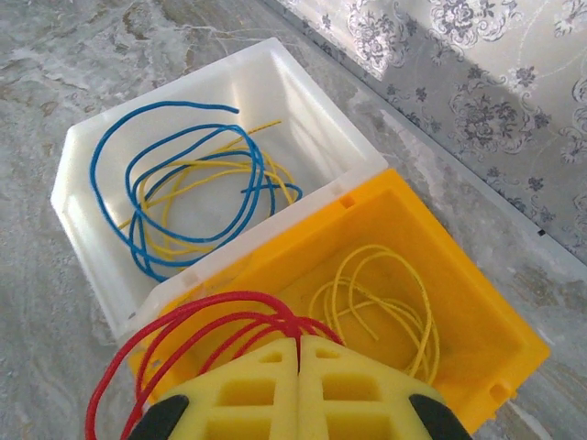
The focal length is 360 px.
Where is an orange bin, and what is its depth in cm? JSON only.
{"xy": [490, 348], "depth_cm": 17.7}
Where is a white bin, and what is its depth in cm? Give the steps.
Location: (328, 158)
Edges: (74, 248), (319, 89)
Size in pixels = sqrt((319 - 74)**2 + (248 - 89)**2) = 292 px
True size ~ 18.4 cm
Depth = focal length * true size / size in pixels = 360 * 18.4 / 292 = 22.7 cm
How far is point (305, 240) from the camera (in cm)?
18.4
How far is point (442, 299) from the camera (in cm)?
19.6
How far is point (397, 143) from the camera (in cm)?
30.3
